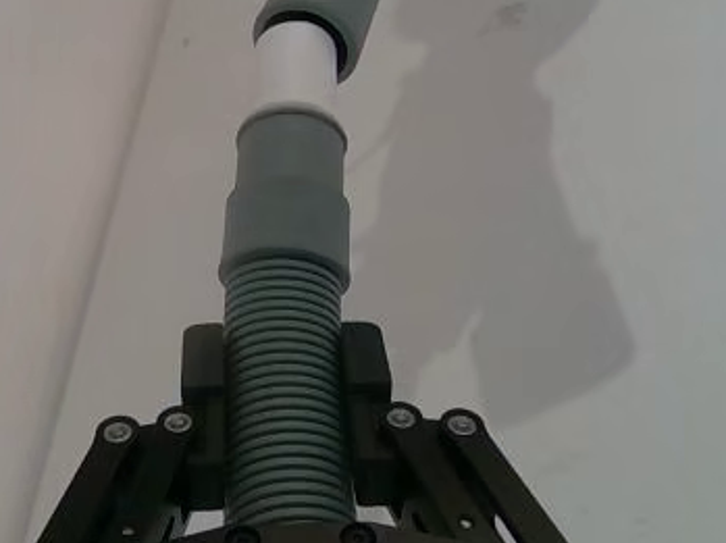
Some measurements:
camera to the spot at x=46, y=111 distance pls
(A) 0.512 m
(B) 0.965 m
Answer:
(A)
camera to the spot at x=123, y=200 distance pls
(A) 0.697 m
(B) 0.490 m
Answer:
(B)
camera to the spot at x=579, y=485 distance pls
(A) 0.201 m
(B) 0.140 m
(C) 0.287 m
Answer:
(C)
